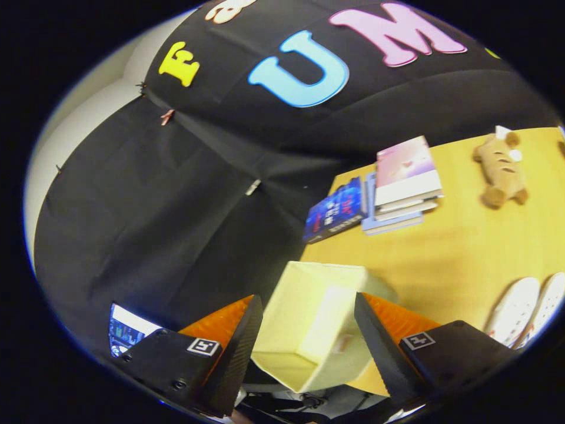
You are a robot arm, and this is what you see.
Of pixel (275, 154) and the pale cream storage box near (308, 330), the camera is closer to the pale cream storage box near (308, 330).
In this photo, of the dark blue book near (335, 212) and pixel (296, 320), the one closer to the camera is pixel (296, 320).
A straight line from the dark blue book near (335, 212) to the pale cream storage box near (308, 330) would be 40 centimetres long.
